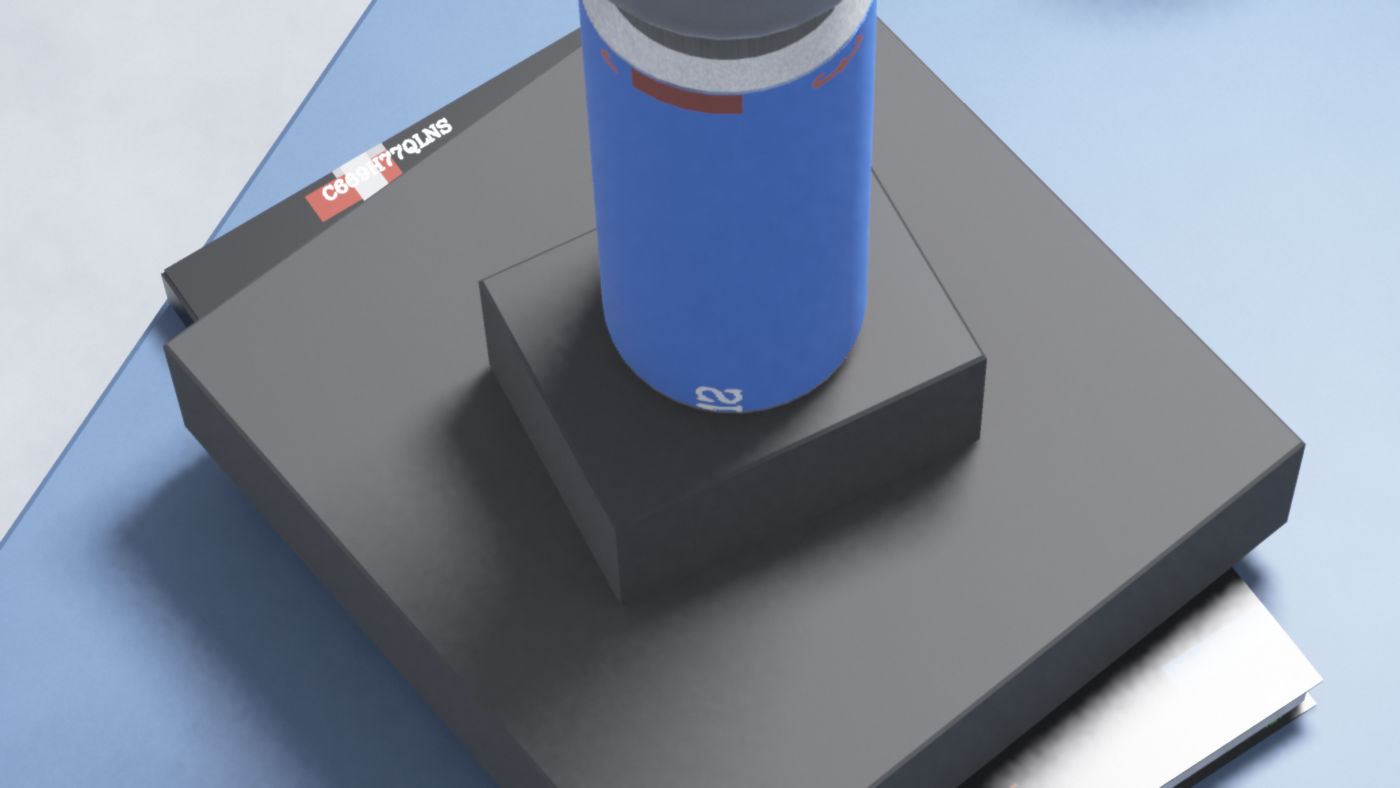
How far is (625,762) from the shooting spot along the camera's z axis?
89.6 cm

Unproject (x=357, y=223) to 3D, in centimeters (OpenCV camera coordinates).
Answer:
(-7.3, -3.6, 95.2)

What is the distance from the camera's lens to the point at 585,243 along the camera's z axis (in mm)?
905

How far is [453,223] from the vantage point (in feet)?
3.122

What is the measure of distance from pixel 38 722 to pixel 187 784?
0.036 metres

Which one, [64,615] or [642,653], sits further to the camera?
[64,615]

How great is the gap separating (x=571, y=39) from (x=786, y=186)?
22.4 cm

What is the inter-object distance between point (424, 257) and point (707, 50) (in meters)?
0.191

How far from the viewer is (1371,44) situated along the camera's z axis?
1031mm

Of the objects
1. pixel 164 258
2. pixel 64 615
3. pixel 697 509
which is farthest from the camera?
pixel 164 258

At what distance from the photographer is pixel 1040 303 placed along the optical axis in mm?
941

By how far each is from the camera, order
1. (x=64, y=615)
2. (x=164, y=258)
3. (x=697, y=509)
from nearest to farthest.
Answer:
(x=697, y=509) < (x=64, y=615) < (x=164, y=258)

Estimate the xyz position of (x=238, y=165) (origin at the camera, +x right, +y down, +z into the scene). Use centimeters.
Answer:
(-18.8, -9.3, 181.6)

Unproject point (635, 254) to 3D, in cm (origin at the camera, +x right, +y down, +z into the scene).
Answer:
(-1.2, -2.6, 83.8)

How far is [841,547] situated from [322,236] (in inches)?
5.21

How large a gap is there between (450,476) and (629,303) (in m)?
0.083

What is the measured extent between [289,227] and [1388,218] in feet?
0.816

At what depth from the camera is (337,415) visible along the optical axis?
3.057 feet

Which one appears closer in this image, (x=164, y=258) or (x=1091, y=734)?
(x=1091, y=734)

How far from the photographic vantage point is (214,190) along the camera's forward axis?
1.811m

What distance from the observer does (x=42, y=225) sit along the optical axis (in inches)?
71.08

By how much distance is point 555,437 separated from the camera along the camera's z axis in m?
0.896
